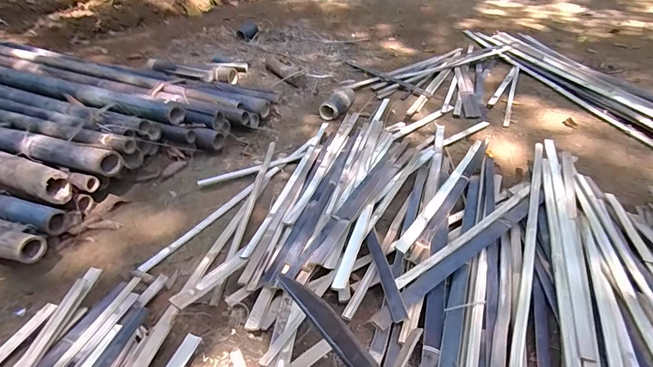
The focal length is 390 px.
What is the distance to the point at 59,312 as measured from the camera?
3.010 feet

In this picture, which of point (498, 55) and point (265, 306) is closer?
point (265, 306)

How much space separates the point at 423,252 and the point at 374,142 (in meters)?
0.643

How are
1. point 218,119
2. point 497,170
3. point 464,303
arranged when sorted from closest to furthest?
point 464,303 < point 497,170 < point 218,119

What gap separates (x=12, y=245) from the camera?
1.014 metres

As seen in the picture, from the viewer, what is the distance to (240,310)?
913mm

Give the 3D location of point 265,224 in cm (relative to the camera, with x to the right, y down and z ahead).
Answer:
(-17.5, 11.8, 112.9)

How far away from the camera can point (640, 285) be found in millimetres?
851

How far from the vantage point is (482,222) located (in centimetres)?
106.2

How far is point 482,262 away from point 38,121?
162.6cm

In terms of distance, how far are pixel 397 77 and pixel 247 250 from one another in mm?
1577

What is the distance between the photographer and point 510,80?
83.53 inches

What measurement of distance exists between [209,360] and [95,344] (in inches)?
9.83

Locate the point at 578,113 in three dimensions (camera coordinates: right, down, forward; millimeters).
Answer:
(1205, -334, 1806)

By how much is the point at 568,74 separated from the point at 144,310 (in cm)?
231.9

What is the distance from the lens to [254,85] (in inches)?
88.46

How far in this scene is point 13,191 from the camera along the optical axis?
135.3cm

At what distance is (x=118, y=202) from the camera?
136.1 centimetres

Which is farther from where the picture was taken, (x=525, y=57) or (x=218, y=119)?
(x=525, y=57)

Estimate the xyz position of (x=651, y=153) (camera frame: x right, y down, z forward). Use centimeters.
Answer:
(128.5, -11.9, 148.8)

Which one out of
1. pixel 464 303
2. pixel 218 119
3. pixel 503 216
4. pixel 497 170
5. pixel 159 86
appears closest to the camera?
pixel 464 303

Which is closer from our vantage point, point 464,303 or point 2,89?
point 464,303

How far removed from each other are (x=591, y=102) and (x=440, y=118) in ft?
2.637
